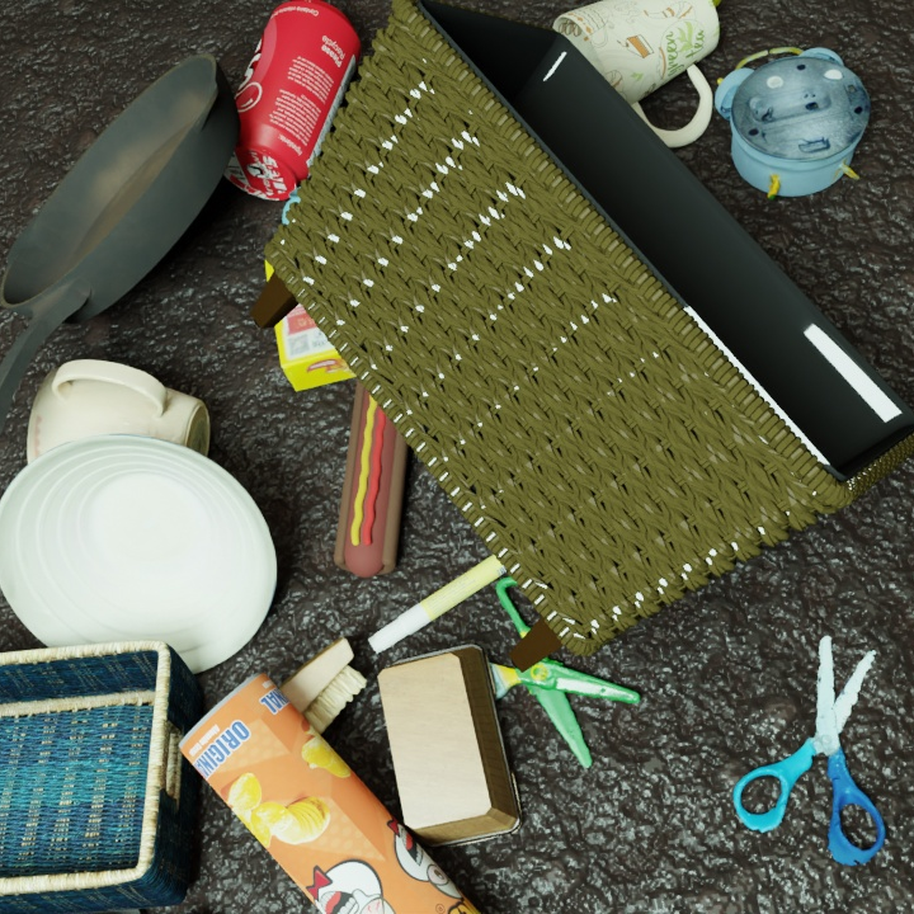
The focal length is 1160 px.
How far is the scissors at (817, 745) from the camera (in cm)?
66.0
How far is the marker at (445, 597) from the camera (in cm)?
73.7
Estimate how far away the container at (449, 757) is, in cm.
67.2
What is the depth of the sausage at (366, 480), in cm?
76.8
